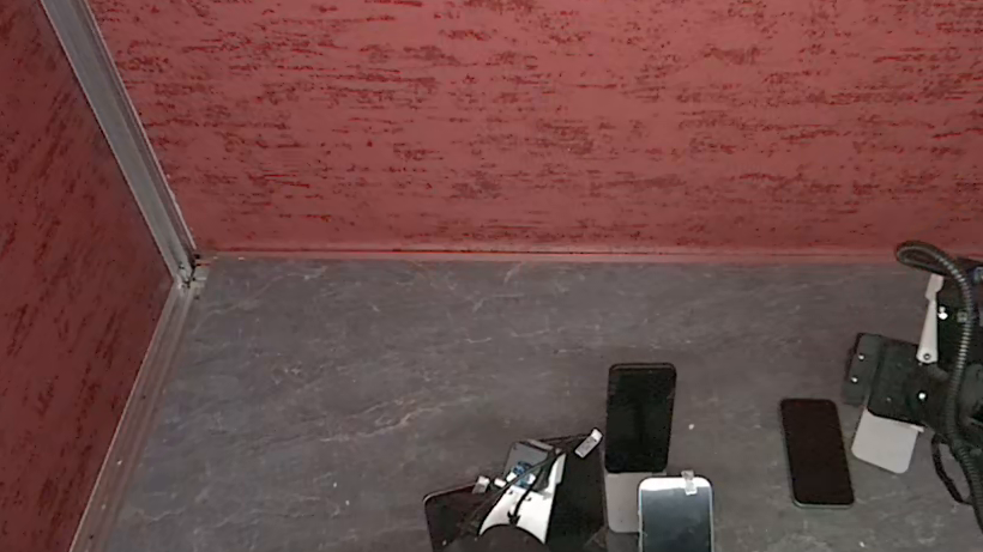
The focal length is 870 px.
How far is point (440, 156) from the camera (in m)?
1.13
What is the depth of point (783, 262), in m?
1.24
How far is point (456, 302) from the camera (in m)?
1.19
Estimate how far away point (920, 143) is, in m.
1.11
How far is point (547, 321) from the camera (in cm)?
116.8
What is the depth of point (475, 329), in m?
1.15
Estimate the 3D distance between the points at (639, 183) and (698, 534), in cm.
50.8
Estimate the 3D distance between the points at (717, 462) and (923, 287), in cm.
43.4
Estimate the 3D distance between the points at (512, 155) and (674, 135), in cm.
20.8
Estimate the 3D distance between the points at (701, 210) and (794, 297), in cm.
17.6
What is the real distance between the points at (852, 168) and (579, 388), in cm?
46.3
